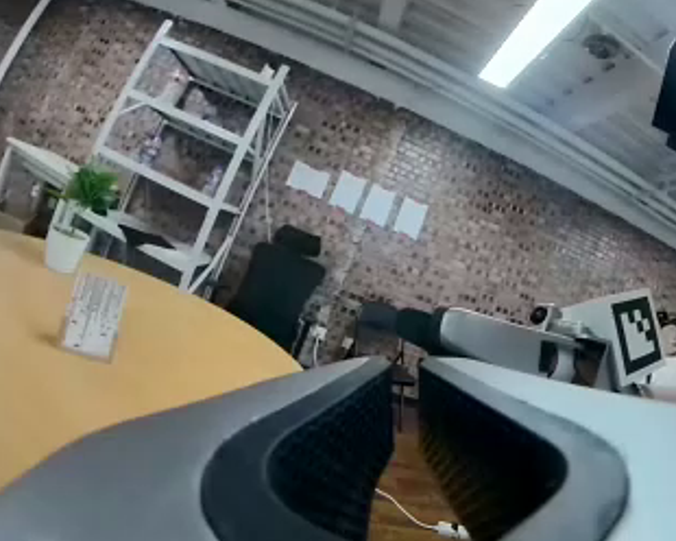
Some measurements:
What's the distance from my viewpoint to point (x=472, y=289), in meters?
2.833m

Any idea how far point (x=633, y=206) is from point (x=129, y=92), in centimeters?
490.4cm

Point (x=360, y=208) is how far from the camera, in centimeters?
273.5cm

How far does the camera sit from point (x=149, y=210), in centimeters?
261.6cm

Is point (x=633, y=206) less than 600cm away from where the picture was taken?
yes

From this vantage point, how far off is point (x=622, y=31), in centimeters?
126.5cm

